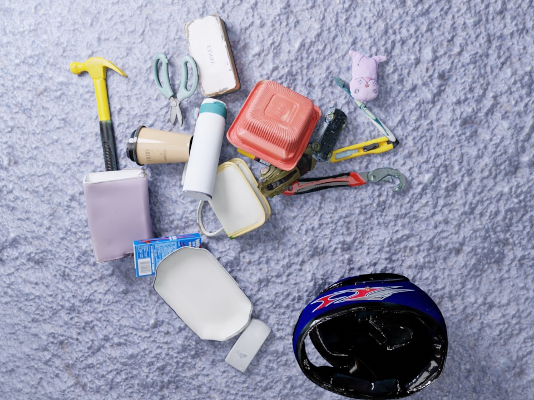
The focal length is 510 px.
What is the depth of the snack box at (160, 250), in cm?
119.1
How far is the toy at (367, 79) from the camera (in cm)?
108.8
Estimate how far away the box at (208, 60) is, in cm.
112.9
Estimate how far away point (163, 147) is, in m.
1.11
